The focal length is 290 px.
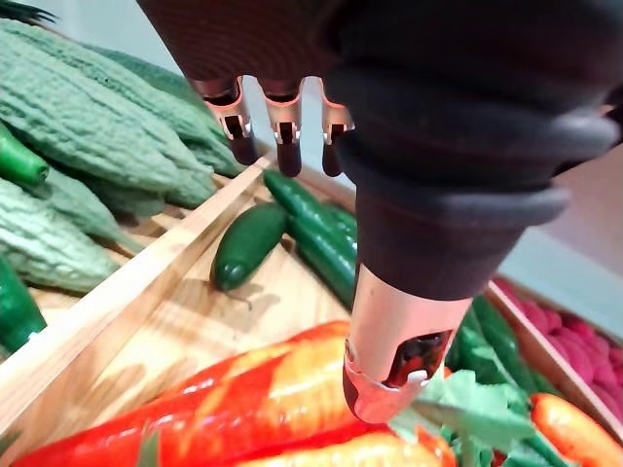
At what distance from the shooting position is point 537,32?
3.8 cm

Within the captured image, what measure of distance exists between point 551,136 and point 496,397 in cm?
14.1

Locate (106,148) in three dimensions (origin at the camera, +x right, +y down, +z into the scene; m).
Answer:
(-0.138, -0.061, 0.191)

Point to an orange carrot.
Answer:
(234, 399)

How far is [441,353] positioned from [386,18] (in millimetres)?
73

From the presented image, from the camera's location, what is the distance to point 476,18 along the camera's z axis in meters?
0.04

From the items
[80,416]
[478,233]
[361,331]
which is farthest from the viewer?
[80,416]

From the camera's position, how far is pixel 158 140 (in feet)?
0.78

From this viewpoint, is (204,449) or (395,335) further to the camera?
(204,449)

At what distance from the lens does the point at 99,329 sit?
0.367 feet

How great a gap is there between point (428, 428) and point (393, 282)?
0.12 m

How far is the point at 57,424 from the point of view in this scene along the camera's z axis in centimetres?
10.2

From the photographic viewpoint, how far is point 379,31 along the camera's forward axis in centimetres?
4.6

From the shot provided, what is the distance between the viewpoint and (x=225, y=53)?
0.241ft

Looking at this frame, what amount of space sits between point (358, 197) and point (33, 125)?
0.704 feet

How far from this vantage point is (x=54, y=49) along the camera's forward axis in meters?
0.23

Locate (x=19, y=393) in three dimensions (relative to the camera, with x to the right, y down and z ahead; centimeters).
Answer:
(-8.8, 4.5, 8.5)

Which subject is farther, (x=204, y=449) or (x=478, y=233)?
(x=204, y=449)
